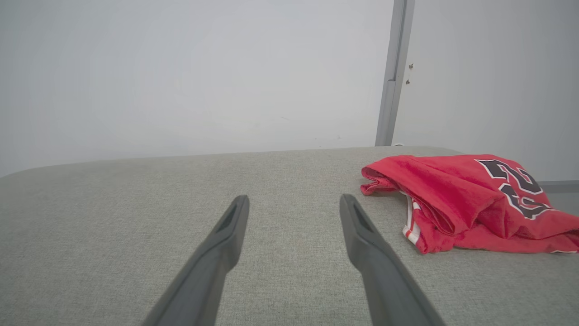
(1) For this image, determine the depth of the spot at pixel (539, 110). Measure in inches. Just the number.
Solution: 25.3
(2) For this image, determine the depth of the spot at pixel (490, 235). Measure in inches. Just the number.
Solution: 9.2
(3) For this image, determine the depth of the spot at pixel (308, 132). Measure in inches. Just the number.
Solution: 24.8
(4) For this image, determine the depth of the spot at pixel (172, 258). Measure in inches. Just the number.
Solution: 9.5
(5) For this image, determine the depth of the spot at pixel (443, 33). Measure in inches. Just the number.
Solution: 21.8
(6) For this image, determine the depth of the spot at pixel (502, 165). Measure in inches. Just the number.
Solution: 10.9
